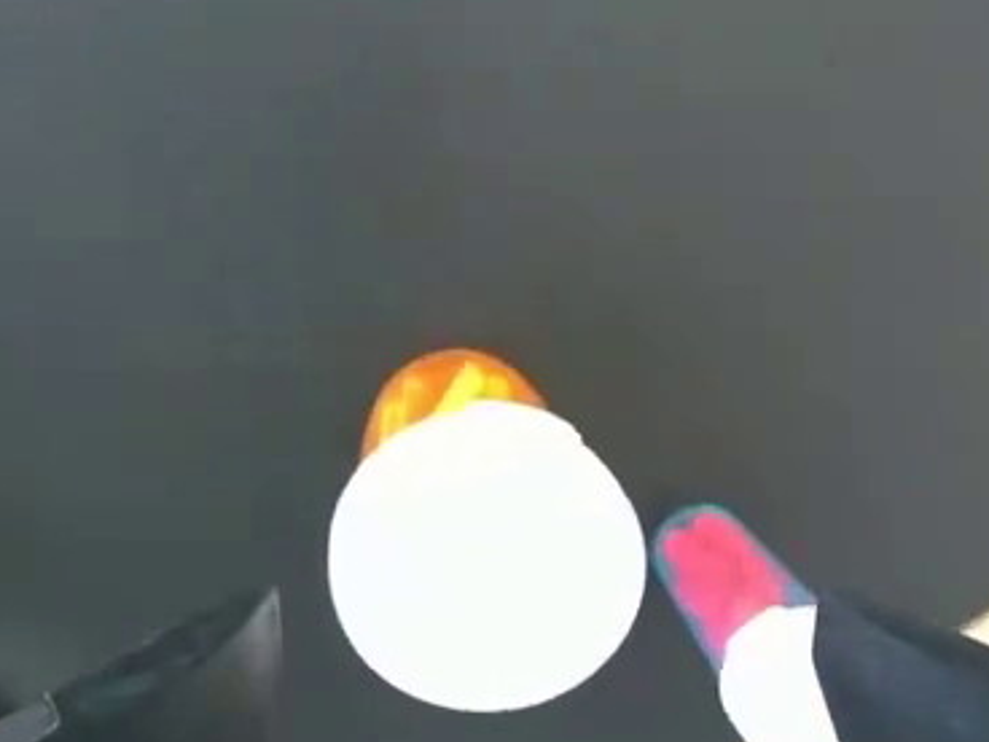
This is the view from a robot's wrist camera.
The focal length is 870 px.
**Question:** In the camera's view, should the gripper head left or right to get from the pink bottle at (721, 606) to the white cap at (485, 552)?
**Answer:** left

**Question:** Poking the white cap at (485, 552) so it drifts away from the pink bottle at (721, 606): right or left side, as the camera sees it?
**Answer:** right

